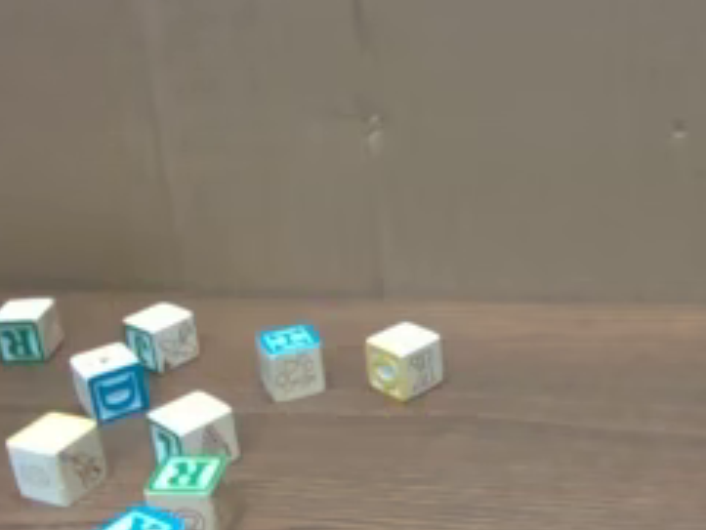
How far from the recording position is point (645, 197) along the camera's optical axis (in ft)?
1.917

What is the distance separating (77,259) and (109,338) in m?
0.104

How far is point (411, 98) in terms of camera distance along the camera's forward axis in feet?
1.982

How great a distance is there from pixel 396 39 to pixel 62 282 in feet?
1.037

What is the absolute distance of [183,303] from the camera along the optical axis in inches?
26.98

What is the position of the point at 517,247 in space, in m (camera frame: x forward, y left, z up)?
(0.619, -0.109, 0.011)

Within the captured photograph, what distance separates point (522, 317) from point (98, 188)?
12.20 inches

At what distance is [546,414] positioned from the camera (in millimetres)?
493

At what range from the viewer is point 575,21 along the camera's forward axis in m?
0.560

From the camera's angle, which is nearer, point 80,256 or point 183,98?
point 183,98

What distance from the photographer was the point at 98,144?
0.680 m

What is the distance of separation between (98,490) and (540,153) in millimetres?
324

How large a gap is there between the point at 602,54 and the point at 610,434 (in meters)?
0.232

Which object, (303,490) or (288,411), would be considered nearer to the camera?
(303,490)

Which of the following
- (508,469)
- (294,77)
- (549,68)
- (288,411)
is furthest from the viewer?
(294,77)

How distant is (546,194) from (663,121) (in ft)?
0.280

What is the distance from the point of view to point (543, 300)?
2.064 ft

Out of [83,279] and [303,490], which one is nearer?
[303,490]

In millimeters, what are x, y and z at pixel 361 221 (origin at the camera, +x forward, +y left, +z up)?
(644, -8, 29)

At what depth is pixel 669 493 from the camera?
1.362ft

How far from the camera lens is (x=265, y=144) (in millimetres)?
643

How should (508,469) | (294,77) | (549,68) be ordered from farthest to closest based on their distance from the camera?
(294,77) → (549,68) → (508,469)

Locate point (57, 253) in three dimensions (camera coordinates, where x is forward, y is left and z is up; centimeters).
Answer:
(72.4, 21.2, 0.7)
